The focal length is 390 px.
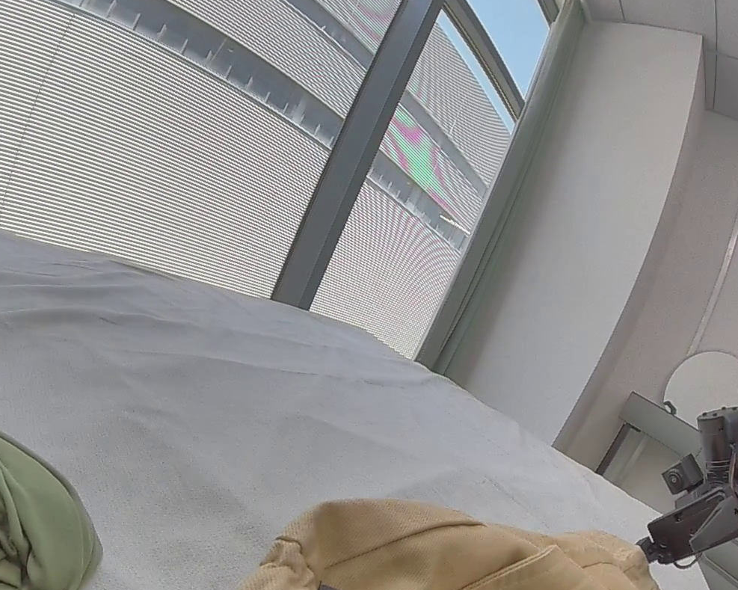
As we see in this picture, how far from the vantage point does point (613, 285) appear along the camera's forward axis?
191.1 cm

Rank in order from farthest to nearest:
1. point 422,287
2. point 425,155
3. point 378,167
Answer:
point 422,287 > point 425,155 > point 378,167

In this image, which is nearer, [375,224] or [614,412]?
[375,224]

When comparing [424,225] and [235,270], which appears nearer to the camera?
[235,270]

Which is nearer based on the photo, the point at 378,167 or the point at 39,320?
the point at 39,320

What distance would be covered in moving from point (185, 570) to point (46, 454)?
11.5 centimetres

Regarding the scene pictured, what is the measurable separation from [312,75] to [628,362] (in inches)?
90.59

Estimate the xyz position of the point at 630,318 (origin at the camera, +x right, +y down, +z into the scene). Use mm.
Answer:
(1477, 63, 2036)

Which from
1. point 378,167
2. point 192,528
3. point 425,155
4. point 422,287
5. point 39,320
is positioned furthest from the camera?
point 422,287

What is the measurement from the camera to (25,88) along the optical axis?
0.695 metres

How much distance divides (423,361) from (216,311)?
1.518 metres

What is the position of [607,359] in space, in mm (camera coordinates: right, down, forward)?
(1311, 289, 1979)

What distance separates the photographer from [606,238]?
1982mm

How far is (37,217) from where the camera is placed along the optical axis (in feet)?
2.639

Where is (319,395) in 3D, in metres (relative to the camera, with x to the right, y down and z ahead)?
(-0.068, 0.140, 0.530)

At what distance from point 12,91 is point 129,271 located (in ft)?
1.842

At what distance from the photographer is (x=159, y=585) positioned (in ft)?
0.427

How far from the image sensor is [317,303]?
5.240ft

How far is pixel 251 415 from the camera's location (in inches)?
14.34

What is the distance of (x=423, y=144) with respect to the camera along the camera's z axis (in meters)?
1.781

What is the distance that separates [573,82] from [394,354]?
2.173 m

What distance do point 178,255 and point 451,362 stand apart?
1.607 m

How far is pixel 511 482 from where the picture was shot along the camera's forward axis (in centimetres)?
52.6
